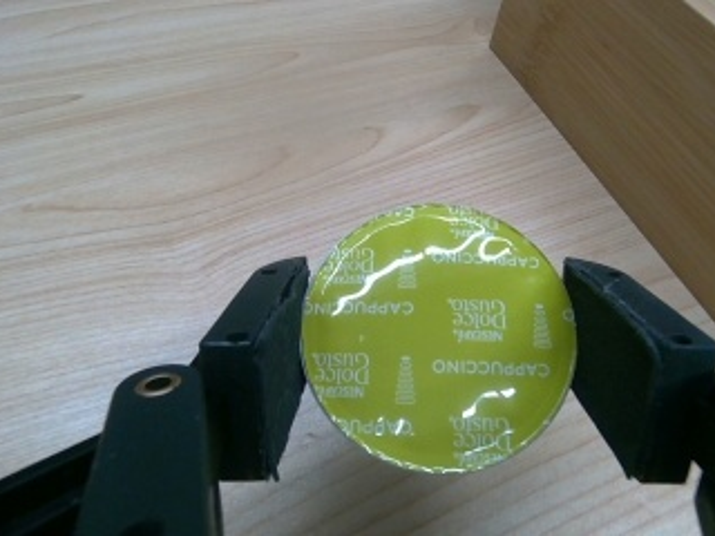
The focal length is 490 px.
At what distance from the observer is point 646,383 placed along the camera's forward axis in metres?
0.065

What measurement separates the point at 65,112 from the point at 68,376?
0.119 metres

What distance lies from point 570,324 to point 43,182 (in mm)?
194

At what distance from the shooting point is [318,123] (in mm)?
214

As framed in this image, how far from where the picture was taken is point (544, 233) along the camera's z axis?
0.189 m

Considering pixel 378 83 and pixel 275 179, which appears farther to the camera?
pixel 378 83

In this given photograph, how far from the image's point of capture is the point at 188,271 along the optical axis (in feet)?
0.566

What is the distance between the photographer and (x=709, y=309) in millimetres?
170

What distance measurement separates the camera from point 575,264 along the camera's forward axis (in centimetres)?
8.8

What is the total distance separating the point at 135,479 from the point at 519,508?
12.1 centimetres

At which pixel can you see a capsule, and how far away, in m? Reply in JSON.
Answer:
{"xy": [439, 349], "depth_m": 0.078}

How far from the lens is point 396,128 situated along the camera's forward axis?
0.215m

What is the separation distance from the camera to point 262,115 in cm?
21.5

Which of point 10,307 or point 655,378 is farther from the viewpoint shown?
point 10,307

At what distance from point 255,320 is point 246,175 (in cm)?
13.4

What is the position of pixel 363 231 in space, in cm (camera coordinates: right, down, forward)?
(0.1, -0.7, 8.7)

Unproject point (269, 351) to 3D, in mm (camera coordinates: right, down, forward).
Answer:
(-13, 12, 71)

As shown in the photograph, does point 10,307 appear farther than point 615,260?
No
